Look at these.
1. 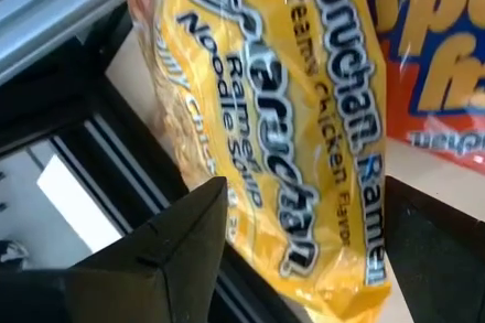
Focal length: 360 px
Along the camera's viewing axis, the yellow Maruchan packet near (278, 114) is 9.2 cm out.
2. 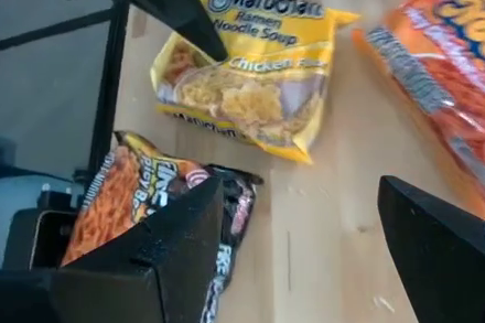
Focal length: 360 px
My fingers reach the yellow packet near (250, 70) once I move 2.7 cm left, 1.1 cm up and 14.8 cm forward.
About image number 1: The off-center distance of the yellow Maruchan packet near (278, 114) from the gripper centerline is 1.0 cm left.
